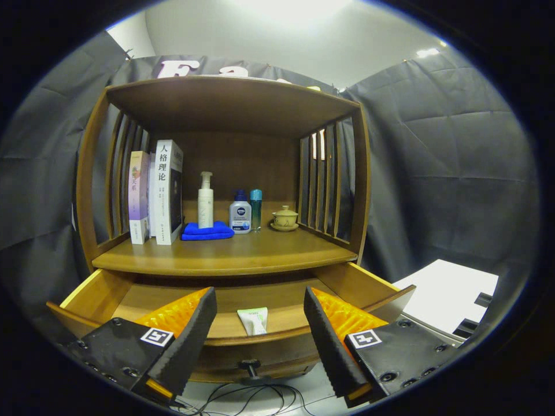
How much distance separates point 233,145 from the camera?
60.1 centimetres

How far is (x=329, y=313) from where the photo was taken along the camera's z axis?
3.88 inches

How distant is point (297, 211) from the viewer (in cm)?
68.4

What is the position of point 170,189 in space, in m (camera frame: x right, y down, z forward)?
(-0.237, -0.049, 0.374)

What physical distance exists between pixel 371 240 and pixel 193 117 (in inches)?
43.97

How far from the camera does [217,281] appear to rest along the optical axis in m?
0.42

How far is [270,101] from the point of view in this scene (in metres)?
0.37

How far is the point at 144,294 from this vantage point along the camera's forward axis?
292 mm

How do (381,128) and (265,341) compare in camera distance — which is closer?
(265,341)

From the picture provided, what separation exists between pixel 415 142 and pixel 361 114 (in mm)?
842

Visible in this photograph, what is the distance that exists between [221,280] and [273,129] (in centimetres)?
53.5

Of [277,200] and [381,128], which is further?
[381,128]

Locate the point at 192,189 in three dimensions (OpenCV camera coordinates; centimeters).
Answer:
(-27.3, -7.2, 56.5)

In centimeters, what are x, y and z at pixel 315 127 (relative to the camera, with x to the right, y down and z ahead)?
(12.2, -28.8, 53.3)

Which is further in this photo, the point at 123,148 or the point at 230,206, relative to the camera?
the point at 230,206

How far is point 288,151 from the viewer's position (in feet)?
2.20

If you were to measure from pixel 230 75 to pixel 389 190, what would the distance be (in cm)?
108.8

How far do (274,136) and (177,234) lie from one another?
19.50 inches

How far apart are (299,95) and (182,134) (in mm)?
411

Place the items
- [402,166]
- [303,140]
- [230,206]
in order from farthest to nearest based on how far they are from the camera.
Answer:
[402,166] → [303,140] → [230,206]

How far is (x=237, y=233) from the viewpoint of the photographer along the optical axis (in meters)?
0.51

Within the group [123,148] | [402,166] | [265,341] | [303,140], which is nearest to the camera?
[265,341]

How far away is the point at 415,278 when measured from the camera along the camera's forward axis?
447 millimetres
